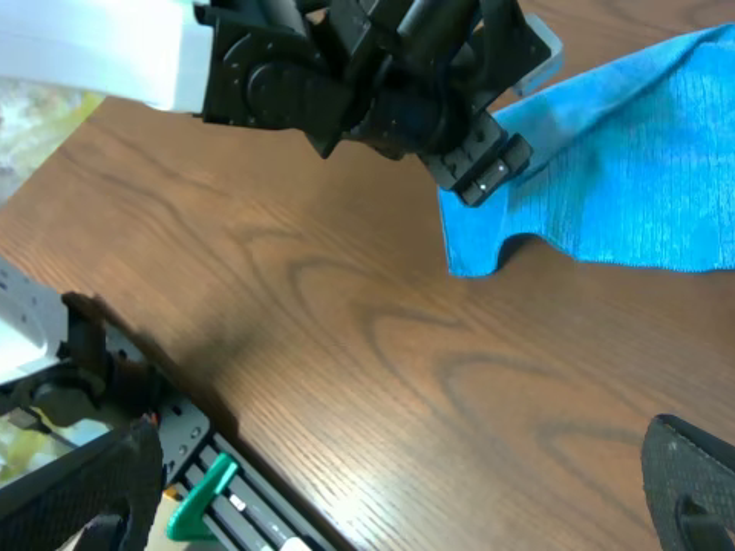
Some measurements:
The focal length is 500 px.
- the spot at (646, 40) z-depth: 51 cm.
- farther from lens, the spot at (662, 25) or the spot at (715, 242): The spot at (662, 25).
- camera-to-spot at (564, 65) distance: 54 cm.
- the spot at (178, 215) distance to camera: 67 cm.
- the spot at (646, 40) ↔ the spot at (455, 118) distance: 33 cm.
- depth reading for the spot at (256, 120): 27 cm.
